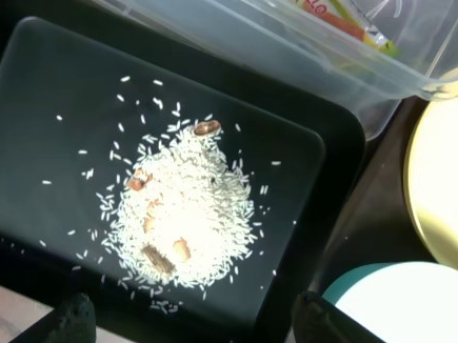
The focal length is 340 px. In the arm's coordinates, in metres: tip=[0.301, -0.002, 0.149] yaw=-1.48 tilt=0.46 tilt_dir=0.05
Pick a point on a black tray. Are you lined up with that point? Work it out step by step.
Black tray: at (224, 335)
Spot straight below the gripper: (185, 238)
Gap right in the picture: about 0.031 m
Gap up in the picture: about -0.074 m
Picture right, in the arm's axes = (cos(yaw), sin(yaw)) = (cos(-1.48), sin(-1.48)) = (0.091, -0.996)
Picture up, in the arm's axes = (-sin(yaw), cos(yaw)) = (0.996, 0.091)
Move = gap right * picture right + gap up * picture up = 0.031 * (0.091, -0.996) + (-0.074) * (0.996, 0.091) = (-0.071, -0.038) m
New position = tip + move = (0.301, -0.002) + (-0.071, -0.038) = (0.230, -0.040) m
Length of the move = sqrt((-0.071)^2 + (-0.038)^2) = 0.081 m
Lined up (within 0.02 m)? 0.081 >= 0.02, so no
